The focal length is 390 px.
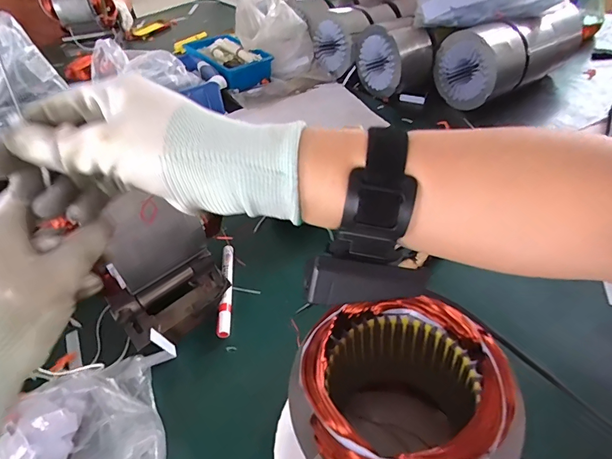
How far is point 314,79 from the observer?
1.013 meters

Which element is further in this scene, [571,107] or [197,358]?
[571,107]

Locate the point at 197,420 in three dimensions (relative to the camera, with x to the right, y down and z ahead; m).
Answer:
(-0.121, 0.212, 0.433)

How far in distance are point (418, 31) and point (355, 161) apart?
0.799 metres

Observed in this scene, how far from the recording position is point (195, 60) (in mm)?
940

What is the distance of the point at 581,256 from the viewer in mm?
203

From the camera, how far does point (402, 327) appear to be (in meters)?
0.316

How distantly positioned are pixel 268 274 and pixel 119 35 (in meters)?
1.228

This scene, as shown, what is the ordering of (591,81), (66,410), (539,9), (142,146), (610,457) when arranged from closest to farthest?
(142,146), (610,457), (66,410), (539,9), (591,81)

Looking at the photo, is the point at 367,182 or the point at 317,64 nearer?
the point at 367,182

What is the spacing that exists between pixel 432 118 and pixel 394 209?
31.16 inches

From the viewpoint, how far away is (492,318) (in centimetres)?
46.5

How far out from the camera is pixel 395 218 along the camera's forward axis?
0.664ft

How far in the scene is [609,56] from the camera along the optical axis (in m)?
1.039

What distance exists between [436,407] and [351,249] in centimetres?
24.8

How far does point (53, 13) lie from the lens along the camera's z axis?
1.196m

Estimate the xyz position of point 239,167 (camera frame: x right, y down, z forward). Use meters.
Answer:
(-0.034, -0.032, 0.202)

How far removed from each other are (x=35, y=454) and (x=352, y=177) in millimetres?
425

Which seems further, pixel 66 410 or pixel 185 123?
pixel 66 410

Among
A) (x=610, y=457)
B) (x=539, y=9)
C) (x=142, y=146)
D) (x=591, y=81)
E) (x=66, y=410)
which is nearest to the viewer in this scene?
(x=142, y=146)

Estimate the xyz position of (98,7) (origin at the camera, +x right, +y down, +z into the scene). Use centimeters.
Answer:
(-66.1, -70.8, 124.5)

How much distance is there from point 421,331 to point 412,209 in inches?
5.73

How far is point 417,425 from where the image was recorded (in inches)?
14.78
